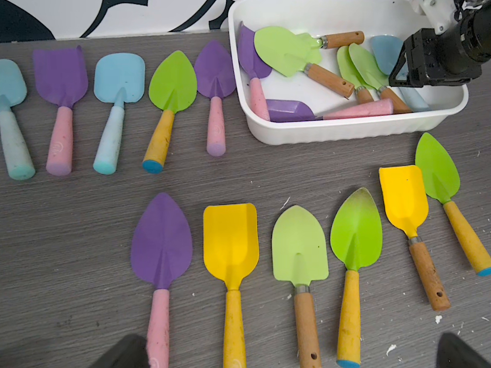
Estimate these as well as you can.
Laying a cloth over one half of the frame, left or right, which half leaves the pink handle near x=158, y=325 uncovered?
Answer: right
Scanning the photo from its right edge to its left, does the centre come before or after the pink handle near x=158, y=325?
Answer: before
Suppose the photo is turned upside down. Does the yellow shovel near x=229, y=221 end up nearer the bottom than the pink handle near x=158, y=325?
Answer: yes
In a mirrored copy of this image, which would be further right, the yellow shovel or the wooden handle near x=432, y=284?
Answer: the yellow shovel
Which side of the yellow shovel, right or left in the camera view, faces away from the wooden handle near x=432, y=284?
Answer: left
